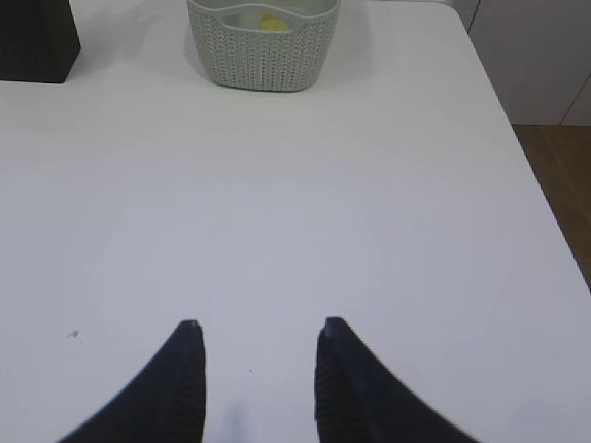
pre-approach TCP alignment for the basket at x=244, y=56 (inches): left by 0.2 / up by 0.8
